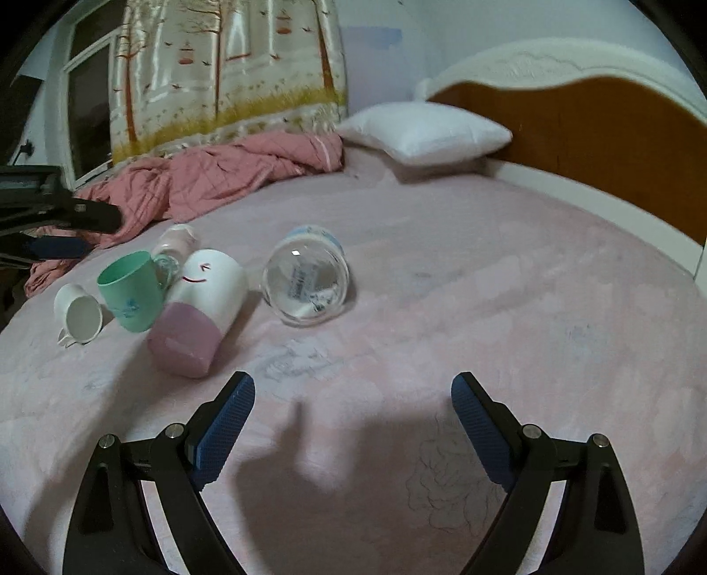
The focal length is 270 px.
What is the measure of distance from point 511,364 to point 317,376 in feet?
0.474

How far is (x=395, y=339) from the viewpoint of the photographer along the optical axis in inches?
8.57

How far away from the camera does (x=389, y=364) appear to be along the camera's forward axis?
19.1 cm

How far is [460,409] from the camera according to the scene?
0.331ft

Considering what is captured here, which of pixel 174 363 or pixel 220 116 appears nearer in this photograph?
pixel 174 363

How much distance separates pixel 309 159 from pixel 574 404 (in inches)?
43.93

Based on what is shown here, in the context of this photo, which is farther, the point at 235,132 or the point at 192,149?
the point at 235,132

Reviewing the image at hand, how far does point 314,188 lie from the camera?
79.7cm

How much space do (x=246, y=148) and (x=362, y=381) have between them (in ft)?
3.597

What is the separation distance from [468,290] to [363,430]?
184 millimetres

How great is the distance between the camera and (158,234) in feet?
2.257

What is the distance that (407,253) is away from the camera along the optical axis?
1.172ft

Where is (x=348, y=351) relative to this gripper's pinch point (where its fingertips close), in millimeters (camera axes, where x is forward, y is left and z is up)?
(82, 5, -4)

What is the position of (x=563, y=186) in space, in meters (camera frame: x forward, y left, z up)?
(0.552, -0.600, 0.323)

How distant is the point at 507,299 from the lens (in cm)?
24.0

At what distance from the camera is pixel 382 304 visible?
26.4 cm

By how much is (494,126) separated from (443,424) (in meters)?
0.890

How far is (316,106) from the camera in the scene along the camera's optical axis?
3.281 ft

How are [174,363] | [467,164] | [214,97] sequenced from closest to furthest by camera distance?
1. [174,363]
2. [467,164]
3. [214,97]

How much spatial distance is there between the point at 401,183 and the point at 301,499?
2.552 feet

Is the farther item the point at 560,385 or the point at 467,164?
the point at 467,164

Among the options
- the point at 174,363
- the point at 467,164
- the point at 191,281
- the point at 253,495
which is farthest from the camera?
the point at 467,164

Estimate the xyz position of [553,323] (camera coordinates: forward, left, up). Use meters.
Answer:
(0.200, -0.186, -0.022)

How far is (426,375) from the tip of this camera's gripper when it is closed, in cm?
7.3

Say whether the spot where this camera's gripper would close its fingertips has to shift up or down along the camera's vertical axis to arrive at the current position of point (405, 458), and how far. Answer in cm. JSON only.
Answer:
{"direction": "down", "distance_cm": 5.3}

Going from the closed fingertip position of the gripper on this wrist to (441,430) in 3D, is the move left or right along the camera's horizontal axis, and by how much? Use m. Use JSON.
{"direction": "right", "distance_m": 0.052}

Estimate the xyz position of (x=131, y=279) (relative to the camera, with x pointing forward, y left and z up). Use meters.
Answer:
(0.252, 0.274, 0.024)
